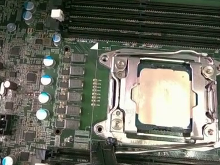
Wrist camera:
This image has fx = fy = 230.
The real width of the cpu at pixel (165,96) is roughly 0.045 metres.
